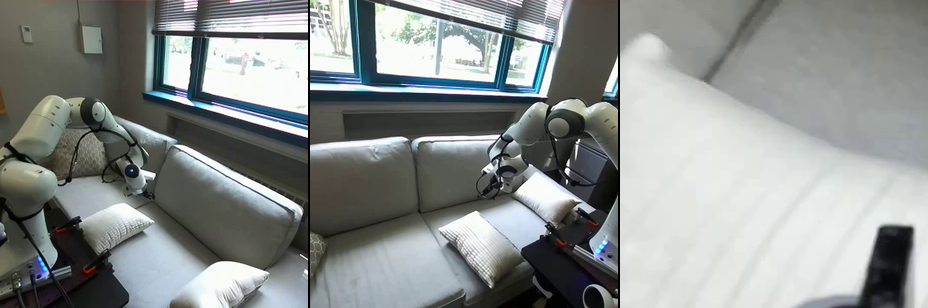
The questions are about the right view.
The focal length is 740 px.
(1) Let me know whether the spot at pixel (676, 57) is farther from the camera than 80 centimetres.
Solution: No.
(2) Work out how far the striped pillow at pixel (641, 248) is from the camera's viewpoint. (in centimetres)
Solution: 34.0 centimetres.
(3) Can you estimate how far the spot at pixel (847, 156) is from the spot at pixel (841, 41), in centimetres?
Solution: 18.0 centimetres.
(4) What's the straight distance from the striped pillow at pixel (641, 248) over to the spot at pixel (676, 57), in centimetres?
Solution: 20.6 centimetres.
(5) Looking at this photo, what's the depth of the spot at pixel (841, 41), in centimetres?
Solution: 49.2 centimetres.
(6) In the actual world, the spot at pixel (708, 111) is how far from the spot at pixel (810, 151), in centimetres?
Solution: 4.8 centimetres.
